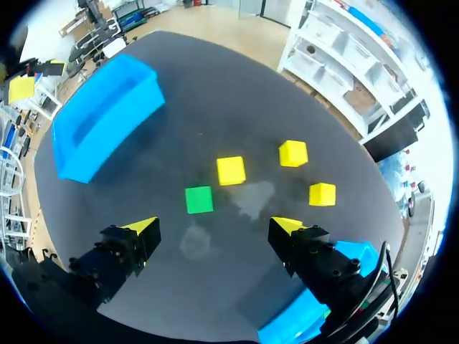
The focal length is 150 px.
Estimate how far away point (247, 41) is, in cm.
137.1
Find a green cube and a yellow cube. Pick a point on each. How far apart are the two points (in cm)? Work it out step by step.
Green cube: at (198, 197), depth ≈ 17.0 cm
Yellow cube: at (232, 172), depth ≈ 17.9 cm
Gap across the image ≈ 4.8 cm
Depth gap = 17.9 - 17.0 = 0.9 cm
Distance = sqrt(gap across the image^2 + depth gap^2) = sqrt(4.8^2 + 0.9^2) = 4.9 cm
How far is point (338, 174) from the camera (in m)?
0.20
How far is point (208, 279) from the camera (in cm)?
16.7
